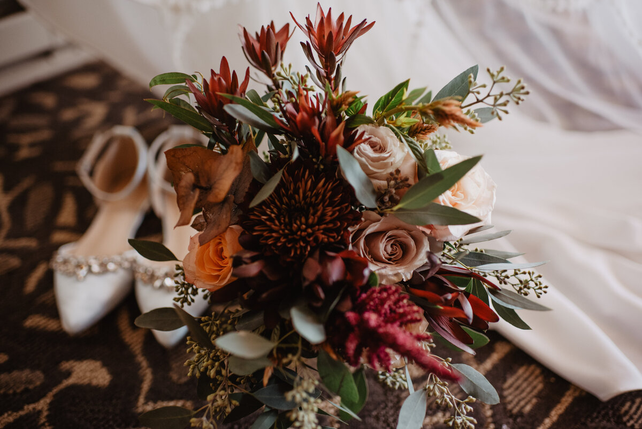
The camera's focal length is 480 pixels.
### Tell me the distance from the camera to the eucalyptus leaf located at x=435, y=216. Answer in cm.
From where the picture was taken, the eucalyptus leaf located at x=435, y=216 is about 38.9 centimeters away.

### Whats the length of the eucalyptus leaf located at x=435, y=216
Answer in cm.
Lengthwise, the eucalyptus leaf located at x=435, y=216 comes in at around 7.0 centimeters.

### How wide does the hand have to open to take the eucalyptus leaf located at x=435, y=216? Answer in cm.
A gripper closing on the eucalyptus leaf located at x=435, y=216 needs an opening of about 1.8 centimeters.

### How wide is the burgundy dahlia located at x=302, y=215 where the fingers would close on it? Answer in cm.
A gripper closing on the burgundy dahlia located at x=302, y=215 needs an opening of about 9.0 centimeters.

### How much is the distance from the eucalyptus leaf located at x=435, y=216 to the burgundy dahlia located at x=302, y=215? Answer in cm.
A straight line from the eucalyptus leaf located at x=435, y=216 to the burgundy dahlia located at x=302, y=215 would be 11.0 centimeters long.

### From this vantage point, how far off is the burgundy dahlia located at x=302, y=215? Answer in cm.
The distance from the camera to the burgundy dahlia located at x=302, y=215 is 40.2 centimeters.

